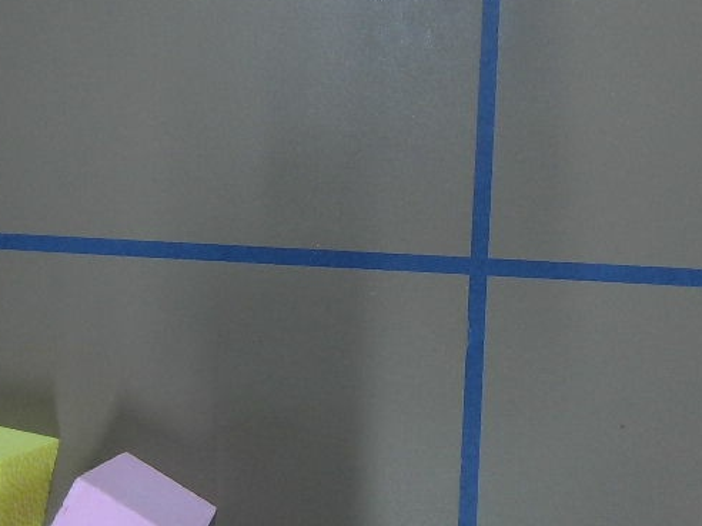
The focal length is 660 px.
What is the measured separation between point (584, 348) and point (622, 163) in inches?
4.21

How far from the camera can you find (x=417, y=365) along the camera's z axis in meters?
0.374

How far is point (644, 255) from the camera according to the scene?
0.369m

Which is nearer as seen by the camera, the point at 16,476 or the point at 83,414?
the point at 16,476

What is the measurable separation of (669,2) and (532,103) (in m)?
0.098

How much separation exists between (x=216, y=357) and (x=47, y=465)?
0.370 ft

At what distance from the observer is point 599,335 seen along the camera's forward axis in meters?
0.368

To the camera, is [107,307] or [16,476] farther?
[107,307]

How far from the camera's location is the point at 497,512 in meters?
0.367

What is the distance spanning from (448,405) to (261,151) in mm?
182

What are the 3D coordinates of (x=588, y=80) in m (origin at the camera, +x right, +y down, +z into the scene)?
(0.136, -0.105, 0.376)

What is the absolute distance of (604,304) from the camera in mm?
369

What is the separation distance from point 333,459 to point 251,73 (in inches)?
9.07

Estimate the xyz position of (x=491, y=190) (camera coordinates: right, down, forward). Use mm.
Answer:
(80, -42, 376)

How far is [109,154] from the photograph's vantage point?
394mm

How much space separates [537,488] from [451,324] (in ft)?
0.328

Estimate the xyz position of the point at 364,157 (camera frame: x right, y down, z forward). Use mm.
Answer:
(8, -62, 383)

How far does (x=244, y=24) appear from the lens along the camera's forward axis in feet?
1.286

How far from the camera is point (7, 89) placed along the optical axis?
401 mm

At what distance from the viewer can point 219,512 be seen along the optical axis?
37.7cm
